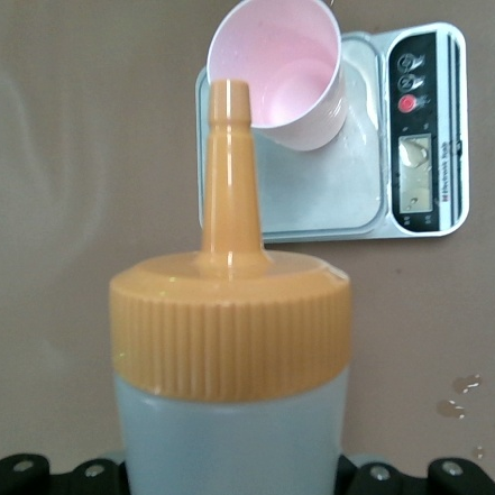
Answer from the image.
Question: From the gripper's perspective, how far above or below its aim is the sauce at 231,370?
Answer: Up 49mm

